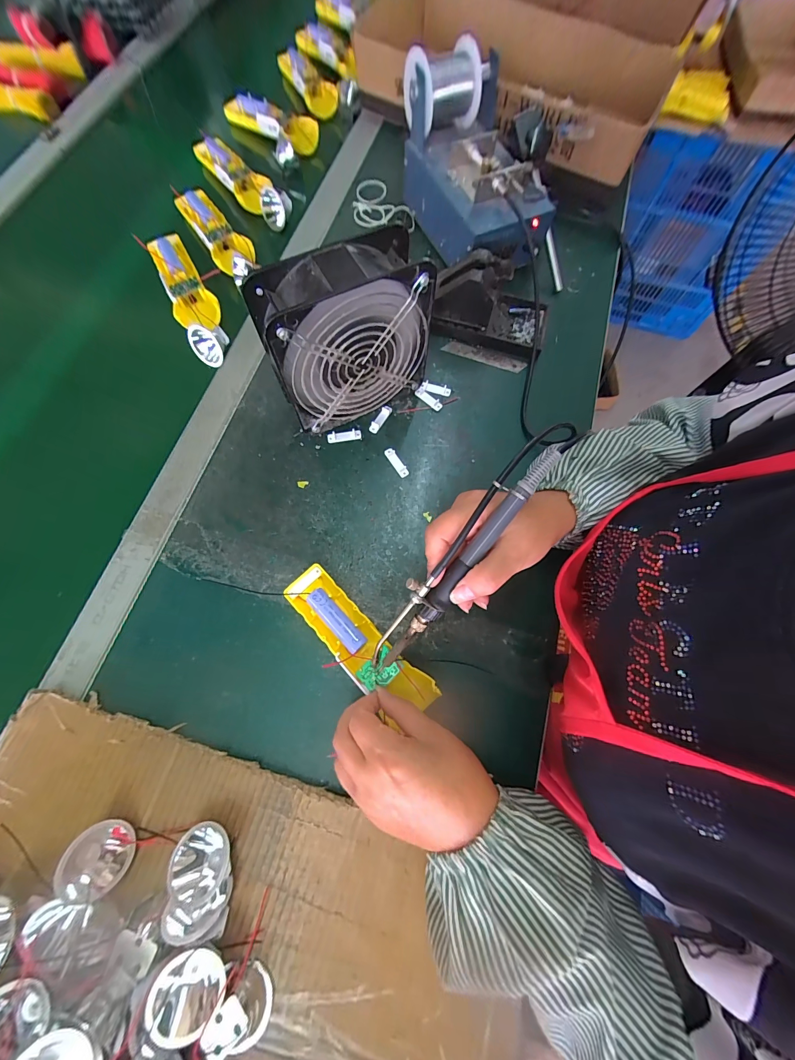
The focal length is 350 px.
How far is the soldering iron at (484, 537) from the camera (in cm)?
25.3
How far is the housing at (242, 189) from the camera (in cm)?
51.3
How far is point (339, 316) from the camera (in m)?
0.307
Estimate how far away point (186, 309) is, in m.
0.423
